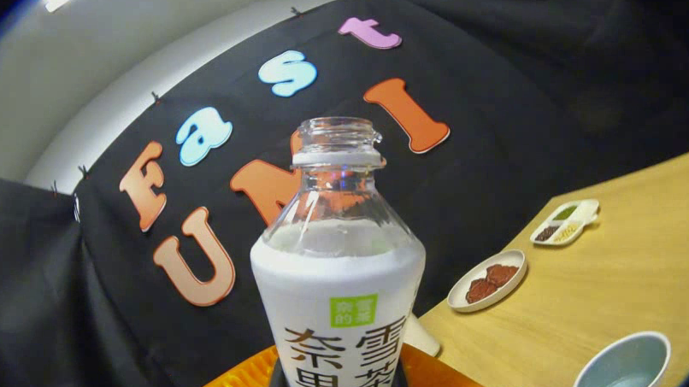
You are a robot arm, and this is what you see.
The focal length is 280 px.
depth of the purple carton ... Not in frame.
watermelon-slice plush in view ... False.
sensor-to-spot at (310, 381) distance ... 80 millimetres.
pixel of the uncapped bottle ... (338, 307)
